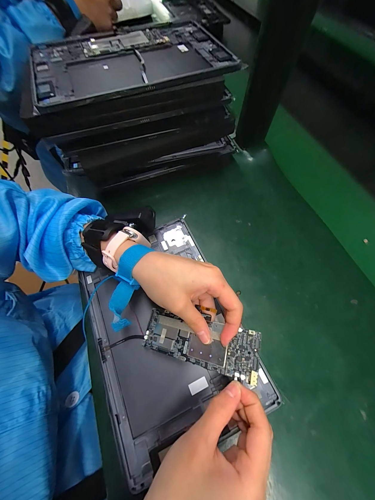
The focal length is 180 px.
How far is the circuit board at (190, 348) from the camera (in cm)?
19.4
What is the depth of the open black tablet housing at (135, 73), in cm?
25.0
